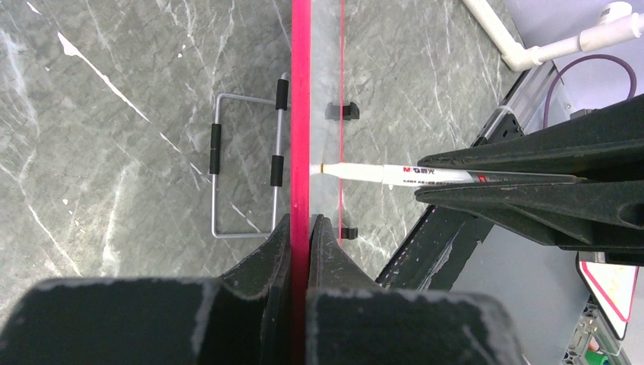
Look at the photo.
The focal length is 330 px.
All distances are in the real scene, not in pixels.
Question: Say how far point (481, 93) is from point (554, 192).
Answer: Around 49.6 cm.

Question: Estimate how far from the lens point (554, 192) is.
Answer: Around 12.7 cm.

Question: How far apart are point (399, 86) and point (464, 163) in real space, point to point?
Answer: Around 35.1 cm.

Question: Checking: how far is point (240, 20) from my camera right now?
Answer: Around 36.1 cm.

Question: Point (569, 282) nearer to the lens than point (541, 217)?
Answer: No.

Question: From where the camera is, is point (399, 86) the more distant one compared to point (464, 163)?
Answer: Yes.

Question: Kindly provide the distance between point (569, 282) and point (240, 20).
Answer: Around 81.6 cm.

